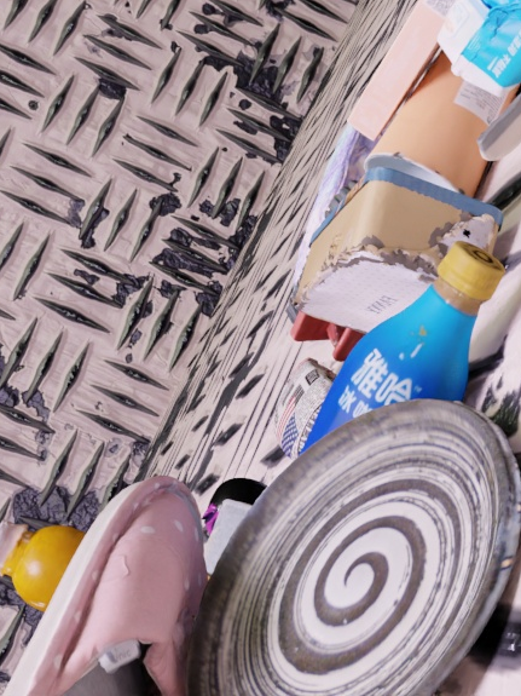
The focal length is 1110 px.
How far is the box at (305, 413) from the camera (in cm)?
83.5
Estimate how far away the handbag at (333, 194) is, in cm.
98.5
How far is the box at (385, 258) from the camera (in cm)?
69.1
